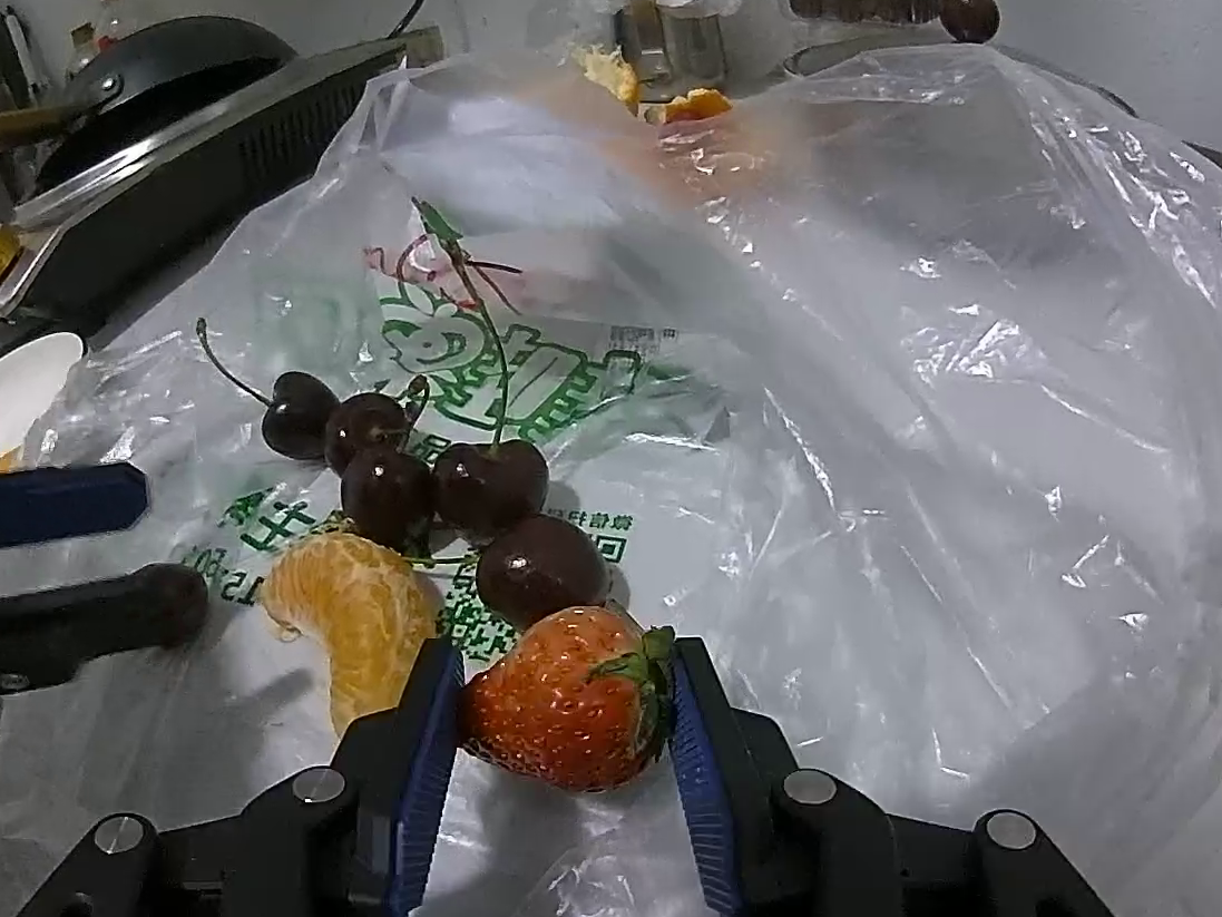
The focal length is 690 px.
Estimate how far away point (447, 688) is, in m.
0.107
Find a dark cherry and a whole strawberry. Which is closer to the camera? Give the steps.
Dark cherry: at (543, 569), depth ≈ 14.5 cm
Whole strawberry: at (573, 710), depth ≈ 10.1 cm
Comparison: 10.1 < 14.5
Closer: whole strawberry
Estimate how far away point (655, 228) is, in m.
0.166
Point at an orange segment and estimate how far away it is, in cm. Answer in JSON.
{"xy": [344, 589], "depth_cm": 14.8}
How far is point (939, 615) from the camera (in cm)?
13.1
